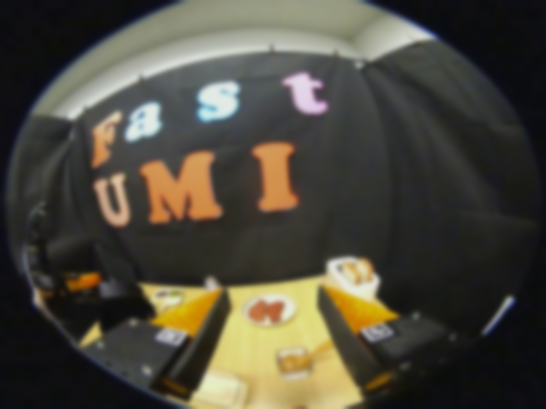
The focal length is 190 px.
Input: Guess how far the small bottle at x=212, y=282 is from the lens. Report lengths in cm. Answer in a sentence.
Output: The z-distance from the camera to the small bottle at x=212, y=282 is 53cm.
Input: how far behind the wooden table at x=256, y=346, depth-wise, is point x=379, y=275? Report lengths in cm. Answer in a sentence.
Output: The difference in camera distance, point x=379, y=275 minus the wooden table at x=256, y=346, is 45cm.
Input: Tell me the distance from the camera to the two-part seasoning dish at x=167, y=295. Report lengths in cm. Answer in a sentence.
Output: From the viewpoint of this photo, the two-part seasoning dish at x=167, y=295 is 64cm away.
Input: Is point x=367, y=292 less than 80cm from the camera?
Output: Yes.
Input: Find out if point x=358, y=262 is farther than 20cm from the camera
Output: Yes.
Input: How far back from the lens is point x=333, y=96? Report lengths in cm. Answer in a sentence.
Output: Measured from the camera, point x=333, y=96 is 69cm away.
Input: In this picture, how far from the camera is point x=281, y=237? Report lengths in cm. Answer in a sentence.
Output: The depth of point x=281, y=237 is 78cm.
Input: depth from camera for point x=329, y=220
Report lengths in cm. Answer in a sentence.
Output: From the lens, point x=329, y=220 is about 79cm away.
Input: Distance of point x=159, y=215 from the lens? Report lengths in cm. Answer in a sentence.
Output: The camera sees point x=159, y=215 at a depth of 70cm.
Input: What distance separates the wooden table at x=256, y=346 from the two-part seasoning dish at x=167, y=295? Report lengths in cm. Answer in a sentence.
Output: The vector from the wooden table at x=256, y=346 to the two-part seasoning dish at x=167, y=295 has a length of 51cm.
